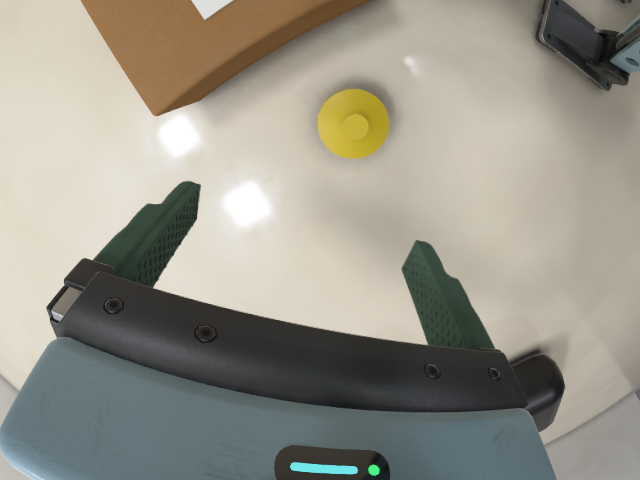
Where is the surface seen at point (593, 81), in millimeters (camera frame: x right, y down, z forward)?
(478, -277, 341)

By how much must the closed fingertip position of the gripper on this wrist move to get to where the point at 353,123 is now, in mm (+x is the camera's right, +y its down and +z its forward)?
(49, -142, 221)

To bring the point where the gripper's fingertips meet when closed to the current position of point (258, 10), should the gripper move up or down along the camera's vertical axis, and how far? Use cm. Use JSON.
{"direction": "up", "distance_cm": 20.7}

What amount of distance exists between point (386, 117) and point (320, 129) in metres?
0.089

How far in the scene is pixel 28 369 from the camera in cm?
85.5

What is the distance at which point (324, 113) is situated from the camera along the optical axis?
0.380 meters

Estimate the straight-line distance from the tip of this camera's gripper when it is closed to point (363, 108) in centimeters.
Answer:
28.0

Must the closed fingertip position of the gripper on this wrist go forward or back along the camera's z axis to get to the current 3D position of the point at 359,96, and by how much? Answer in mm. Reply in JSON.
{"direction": "forward", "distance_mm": 215}

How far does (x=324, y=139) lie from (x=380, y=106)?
8.7cm

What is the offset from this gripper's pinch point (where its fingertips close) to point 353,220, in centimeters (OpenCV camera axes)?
(6.1, -2.6, 35.1)

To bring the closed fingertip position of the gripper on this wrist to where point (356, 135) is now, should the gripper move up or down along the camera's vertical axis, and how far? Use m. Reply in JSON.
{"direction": "up", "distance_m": 0.129}

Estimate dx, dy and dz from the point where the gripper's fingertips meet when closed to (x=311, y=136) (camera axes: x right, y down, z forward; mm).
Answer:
(-6, -144, 279)

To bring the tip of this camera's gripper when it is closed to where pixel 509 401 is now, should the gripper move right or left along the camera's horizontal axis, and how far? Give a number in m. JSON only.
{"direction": "right", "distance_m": 0.053}

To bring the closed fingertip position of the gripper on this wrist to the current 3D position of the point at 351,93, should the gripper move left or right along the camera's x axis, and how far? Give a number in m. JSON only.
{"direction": "right", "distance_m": 0.046}

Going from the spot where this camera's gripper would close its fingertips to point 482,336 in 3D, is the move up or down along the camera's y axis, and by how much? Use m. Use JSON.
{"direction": "down", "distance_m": 0.041}

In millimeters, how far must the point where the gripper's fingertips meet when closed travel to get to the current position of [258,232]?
373

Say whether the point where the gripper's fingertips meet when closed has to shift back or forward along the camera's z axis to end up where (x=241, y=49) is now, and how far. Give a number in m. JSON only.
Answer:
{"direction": "forward", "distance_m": 0.097}

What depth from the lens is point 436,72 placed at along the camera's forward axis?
1.242ft

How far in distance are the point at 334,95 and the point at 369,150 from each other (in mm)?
89

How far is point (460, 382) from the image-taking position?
6.3 centimetres
